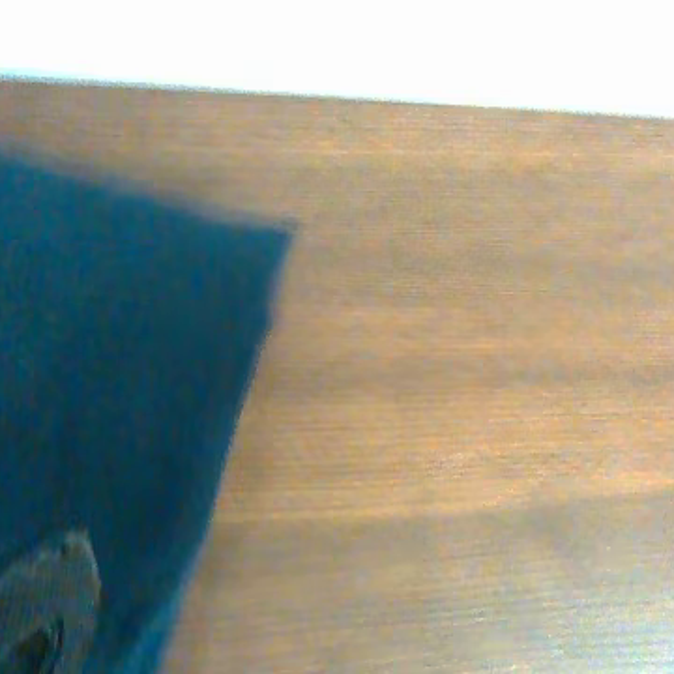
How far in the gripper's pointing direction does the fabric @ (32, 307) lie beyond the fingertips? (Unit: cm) Around 9.2cm forward.
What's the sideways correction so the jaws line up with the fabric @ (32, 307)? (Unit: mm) That's 106mm left.
